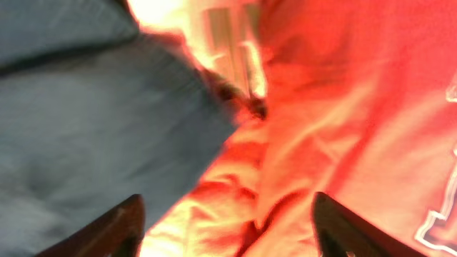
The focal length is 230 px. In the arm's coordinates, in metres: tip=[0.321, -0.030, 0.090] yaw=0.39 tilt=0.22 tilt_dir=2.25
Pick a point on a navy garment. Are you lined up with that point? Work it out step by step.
Navy garment: pixel (116, 128)
Spot straight below the gripper: (234, 142)
Error right in the image ≈ -0.103 m
Error up in the image ≈ 0.010 m
Image right, in the arm's axes = (cos(yaw), sin(yaw)) = (cos(0.39), sin(0.39)) = (0.925, 0.380)
Image up, in the arm's axes = (-sin(yaw), cos(yaw)) = (-0.380, 0.925)
Move = error right × image right + error up × image up = -0.103 × (0.925, 0.380) + 0.010 × (-0.380, 0.925) = (-0.099, -0.030) m
Target = tip + move = (0.321, -0.030) + (-0.099, -0.030) = (0.222, -0.060) m
Distance to move = √((-0.099)² + (-0.030)²) = 0.103 m
Lined up (within 0.02 m)? 0.103 ≥ 0.02, so no
